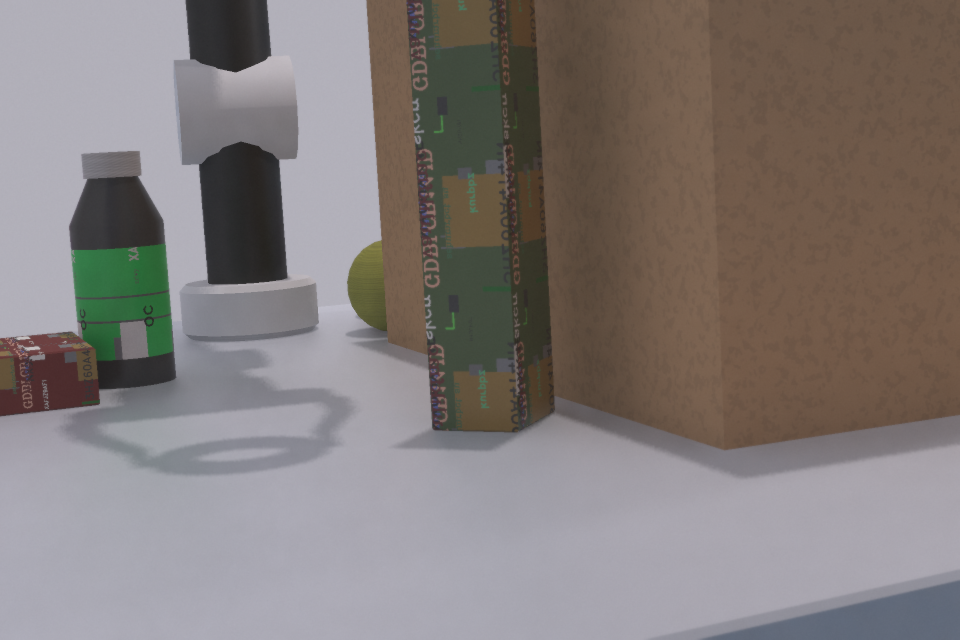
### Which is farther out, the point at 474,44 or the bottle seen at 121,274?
The bottle seen at 121,274 is the more distant one.

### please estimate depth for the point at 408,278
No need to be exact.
Roughly 826 mm from the viewpoint.

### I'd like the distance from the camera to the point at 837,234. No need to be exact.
Depth: 532 mm.

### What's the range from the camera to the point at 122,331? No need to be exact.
745 mm, roughly.

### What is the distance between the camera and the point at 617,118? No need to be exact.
Estimated at 573 mm.

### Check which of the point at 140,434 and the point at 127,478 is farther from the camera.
The point at 140,434 is the more distant one.

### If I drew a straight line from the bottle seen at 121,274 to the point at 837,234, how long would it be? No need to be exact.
Best guess: 379 mm.

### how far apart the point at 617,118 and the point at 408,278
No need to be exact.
Just about 276 mm.

